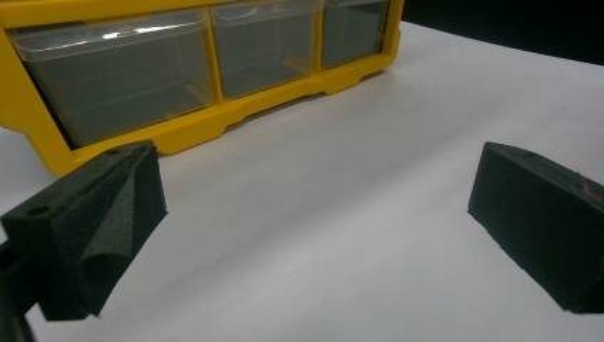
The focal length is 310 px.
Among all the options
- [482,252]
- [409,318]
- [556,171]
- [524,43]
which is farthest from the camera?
[524,43]

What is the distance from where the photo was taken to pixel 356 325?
15.6cm

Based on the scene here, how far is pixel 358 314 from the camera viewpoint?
0.160 metres

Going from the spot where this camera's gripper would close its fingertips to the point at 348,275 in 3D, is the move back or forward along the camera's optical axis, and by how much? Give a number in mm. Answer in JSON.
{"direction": "forward", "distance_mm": 71}

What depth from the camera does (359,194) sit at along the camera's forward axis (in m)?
0.233

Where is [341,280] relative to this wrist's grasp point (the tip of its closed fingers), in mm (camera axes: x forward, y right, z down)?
(68, 17, 67)

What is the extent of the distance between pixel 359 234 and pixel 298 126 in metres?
0.145

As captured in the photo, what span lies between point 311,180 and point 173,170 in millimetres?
113

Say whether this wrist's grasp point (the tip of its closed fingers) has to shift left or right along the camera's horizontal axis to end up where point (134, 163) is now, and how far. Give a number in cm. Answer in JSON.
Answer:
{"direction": "left", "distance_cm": 4.7}

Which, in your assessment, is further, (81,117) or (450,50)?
(450,50)

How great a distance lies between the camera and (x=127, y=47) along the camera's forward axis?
0.213m

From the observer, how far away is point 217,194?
23.0 centimetres

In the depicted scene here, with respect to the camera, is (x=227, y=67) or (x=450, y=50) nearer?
(x=227, y=67)

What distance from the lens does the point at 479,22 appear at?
2.205ft

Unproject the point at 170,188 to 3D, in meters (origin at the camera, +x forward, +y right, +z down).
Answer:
(0.233, -0.100, 0.013)

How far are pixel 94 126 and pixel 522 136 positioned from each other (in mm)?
379

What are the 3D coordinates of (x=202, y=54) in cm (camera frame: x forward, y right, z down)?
(25.3, -8.1, -9.6)

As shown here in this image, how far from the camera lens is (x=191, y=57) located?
9.74 inches

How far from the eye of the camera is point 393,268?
0.183 metres

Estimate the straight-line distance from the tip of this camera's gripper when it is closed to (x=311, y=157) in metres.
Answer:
0.161

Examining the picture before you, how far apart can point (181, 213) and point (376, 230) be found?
0.439ft

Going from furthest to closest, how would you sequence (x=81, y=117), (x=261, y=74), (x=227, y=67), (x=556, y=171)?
(x=261, y=74), (x=227, y=67), (x=81, y=117), (x=556, y=171)

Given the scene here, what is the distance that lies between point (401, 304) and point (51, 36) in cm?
25.3

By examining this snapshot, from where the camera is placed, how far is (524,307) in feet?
0.540

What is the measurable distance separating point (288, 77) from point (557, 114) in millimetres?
302

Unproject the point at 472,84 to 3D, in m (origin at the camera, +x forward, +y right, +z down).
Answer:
(0.403, 0.223, -0.114)

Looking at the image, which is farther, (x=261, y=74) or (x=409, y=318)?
(x=261, y=74)
